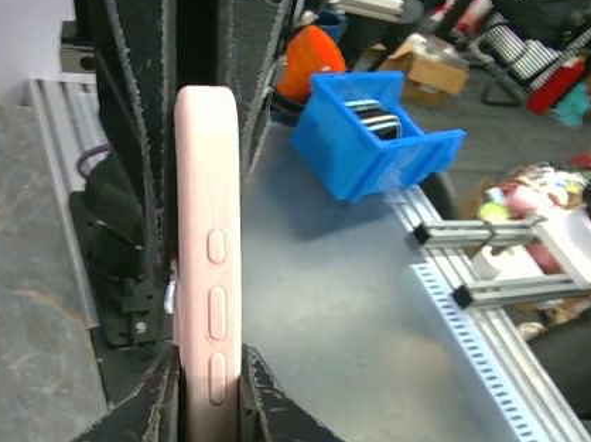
[request] Tell me the distance between the camera and the phone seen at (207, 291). [cm] Leave out the unit.
[reply] 11.7
